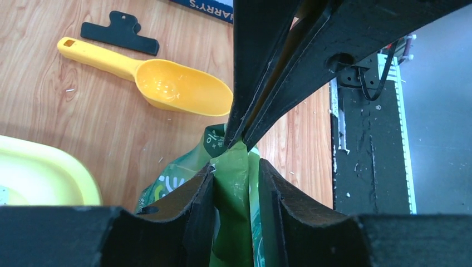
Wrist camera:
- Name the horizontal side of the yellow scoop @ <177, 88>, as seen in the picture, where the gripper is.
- Right
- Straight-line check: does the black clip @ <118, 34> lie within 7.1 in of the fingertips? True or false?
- False
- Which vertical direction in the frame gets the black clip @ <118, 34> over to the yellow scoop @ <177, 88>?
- Down
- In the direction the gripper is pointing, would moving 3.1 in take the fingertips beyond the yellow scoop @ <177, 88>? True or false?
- False
